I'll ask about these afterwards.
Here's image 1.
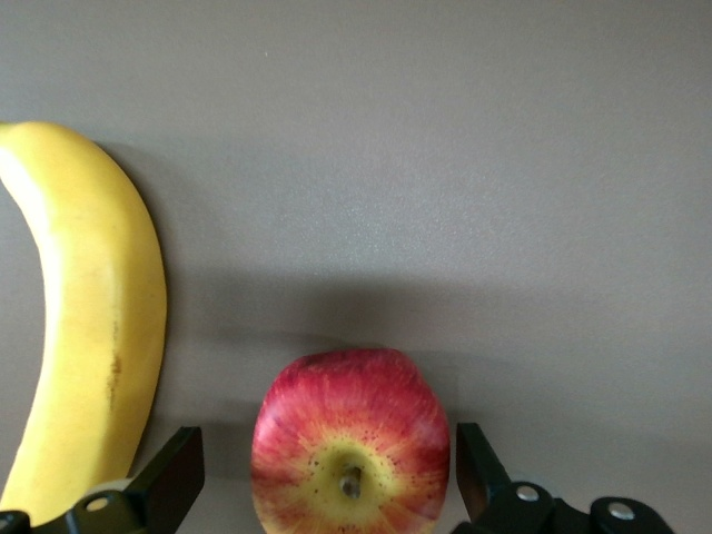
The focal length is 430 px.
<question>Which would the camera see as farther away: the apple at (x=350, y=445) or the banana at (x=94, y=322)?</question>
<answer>the banana</answer>
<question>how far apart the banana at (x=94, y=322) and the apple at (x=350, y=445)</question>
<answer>~10.2 cm</answer>
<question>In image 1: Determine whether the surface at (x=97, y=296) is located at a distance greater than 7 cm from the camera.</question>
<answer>yes</answer>
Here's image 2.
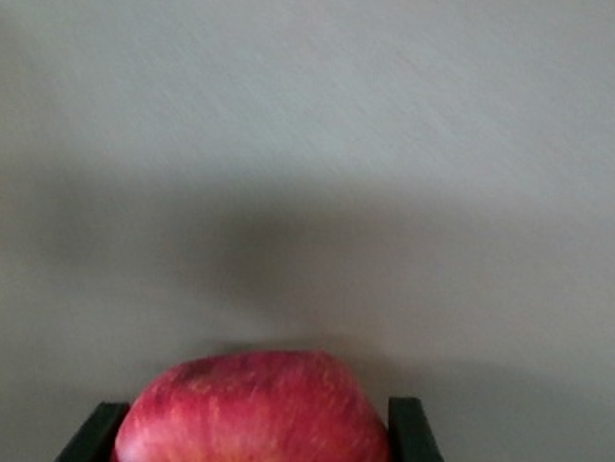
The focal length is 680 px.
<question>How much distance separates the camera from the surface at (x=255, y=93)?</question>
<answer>~19.3 cm</answer>
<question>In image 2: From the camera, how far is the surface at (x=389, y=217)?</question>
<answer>~19.6 cm</answer>
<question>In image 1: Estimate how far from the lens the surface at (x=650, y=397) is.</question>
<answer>~17.6 cm</answer>
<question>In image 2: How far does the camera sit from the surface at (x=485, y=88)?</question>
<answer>~19.2 cm</answer>
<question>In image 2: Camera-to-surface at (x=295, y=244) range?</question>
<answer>~19.7 cm</answer>
